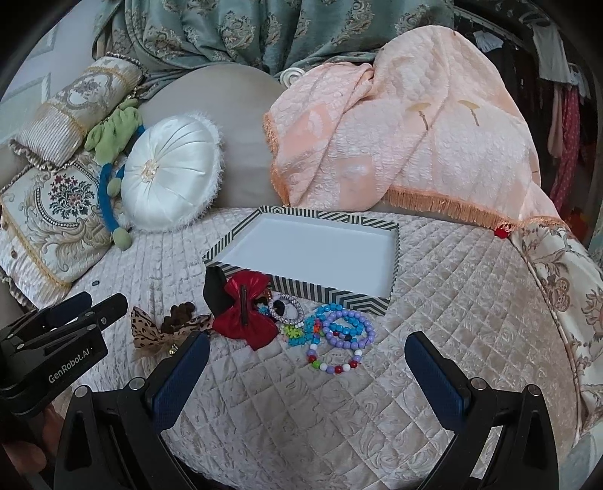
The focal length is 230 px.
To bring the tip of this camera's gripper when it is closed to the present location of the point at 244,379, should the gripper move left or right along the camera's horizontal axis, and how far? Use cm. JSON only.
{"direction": "left", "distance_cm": 7.1}

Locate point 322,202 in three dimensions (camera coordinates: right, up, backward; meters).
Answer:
(0.051, 0.169, -0.591)

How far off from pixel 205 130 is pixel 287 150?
0.260m

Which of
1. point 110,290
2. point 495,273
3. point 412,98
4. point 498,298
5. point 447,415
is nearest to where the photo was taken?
point 447,415

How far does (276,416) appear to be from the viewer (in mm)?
216

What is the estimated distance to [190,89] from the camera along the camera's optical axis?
0.548 m

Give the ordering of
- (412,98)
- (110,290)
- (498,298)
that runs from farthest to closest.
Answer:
(412,98) → (110,290) → (498,298)

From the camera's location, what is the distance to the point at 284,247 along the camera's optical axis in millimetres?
466

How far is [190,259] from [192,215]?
0.551 feet

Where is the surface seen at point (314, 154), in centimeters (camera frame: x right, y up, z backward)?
(2.7, 28.1, -52.9)

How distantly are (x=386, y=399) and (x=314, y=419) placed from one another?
82 mm

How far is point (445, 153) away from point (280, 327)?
1.769ft

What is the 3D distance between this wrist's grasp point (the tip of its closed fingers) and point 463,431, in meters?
0.098

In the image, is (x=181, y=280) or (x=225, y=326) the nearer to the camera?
(x=225, y=326)

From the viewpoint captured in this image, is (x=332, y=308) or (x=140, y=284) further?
(x=140, y=284)

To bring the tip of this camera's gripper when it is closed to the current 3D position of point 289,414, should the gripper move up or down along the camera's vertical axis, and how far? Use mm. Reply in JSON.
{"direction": "down", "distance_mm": 122}

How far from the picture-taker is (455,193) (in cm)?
48.3

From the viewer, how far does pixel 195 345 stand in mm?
95

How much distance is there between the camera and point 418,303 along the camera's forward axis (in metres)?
0.331

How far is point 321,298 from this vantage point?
338 mm

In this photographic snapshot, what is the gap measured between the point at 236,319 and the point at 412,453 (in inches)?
10.48

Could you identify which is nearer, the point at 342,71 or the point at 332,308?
the point at 332,308

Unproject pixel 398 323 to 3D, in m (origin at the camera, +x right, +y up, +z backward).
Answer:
(0.135, -0.079, -0.305)

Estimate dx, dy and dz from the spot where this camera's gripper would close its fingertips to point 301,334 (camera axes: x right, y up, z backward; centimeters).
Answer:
(-0.4, -4.9, -16.2)

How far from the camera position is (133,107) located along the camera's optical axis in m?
0.582

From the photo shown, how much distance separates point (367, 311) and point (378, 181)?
1.123 ft

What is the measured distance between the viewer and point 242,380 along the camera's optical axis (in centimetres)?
25.0
